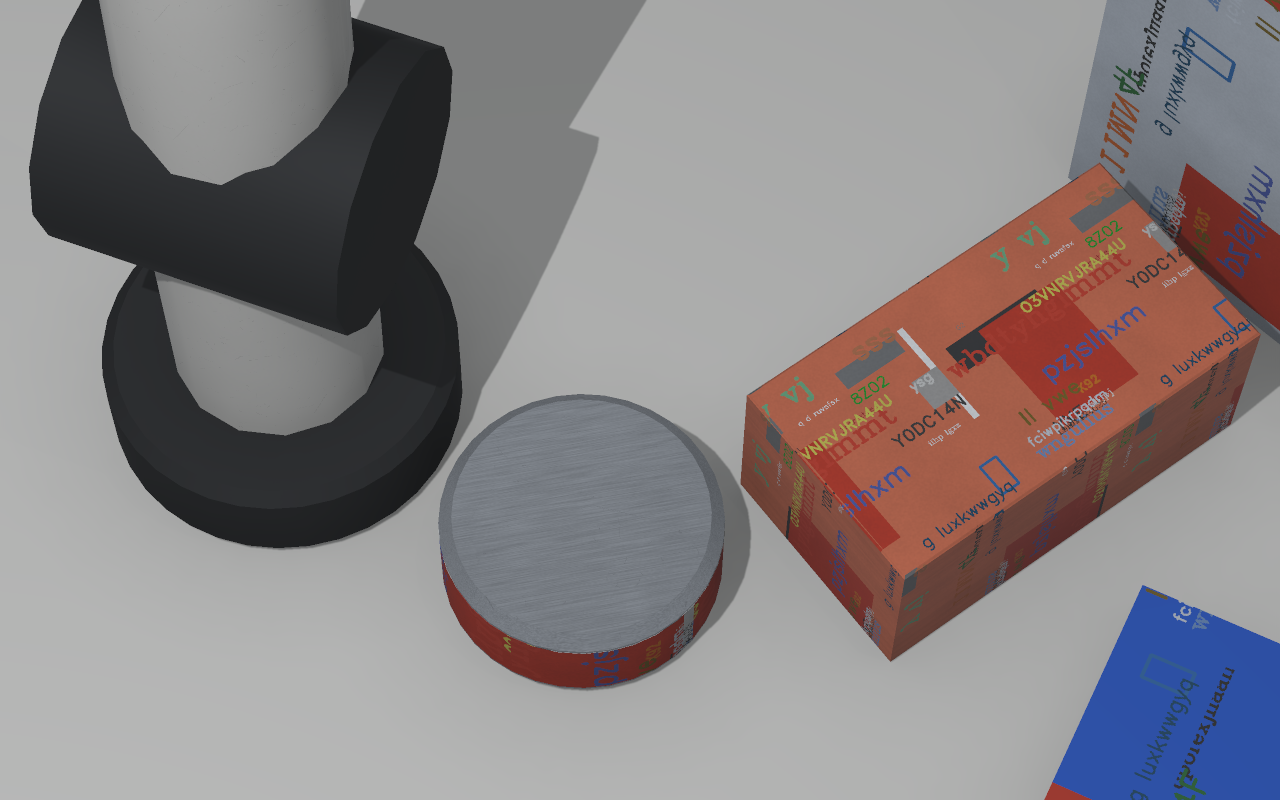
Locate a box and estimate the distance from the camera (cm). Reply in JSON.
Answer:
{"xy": [994, 409], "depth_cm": 103.0}

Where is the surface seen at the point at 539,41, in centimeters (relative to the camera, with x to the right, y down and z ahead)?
(-3.3, -11.8, 116.0)

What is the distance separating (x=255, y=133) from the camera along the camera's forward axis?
2.982 ft

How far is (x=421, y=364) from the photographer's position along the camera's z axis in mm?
1063

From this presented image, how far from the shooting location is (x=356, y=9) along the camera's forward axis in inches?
45.88

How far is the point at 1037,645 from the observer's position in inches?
41.73

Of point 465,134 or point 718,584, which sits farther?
point 465,134

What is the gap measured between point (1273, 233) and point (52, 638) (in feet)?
1.27

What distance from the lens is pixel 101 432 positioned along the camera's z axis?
1.09m

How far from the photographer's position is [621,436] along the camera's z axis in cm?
105.2

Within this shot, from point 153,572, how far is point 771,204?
0.757 ft

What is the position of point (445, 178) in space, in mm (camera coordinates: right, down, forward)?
(-63, -71, 1135)

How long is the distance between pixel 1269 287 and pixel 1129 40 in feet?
0.31

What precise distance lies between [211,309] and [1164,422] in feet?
0.93

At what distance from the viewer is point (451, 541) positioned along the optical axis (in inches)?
40.81

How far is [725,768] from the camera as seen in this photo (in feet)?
3.41

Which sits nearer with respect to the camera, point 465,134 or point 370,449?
point 370,449
